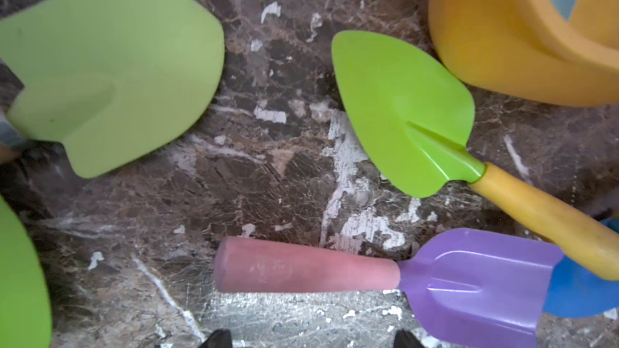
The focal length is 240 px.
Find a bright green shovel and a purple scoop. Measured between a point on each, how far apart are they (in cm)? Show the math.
Bright green shovel: pixel (409, 104), depth ≈ 14.1 cm
Purple scoop: pixel (474, 283), depth ≈ 15.4 cm
Gap in the image plane ≈ 11.2 cm
Depth gap = 15.4 - 14.1 = 1.3 cm
Distance = √(gap in the image plane² + depth gap²) = √(11.2² + 1.3²) = 11.3 cm
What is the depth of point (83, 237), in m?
0.131
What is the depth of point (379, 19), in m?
0.140
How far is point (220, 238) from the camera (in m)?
0.141
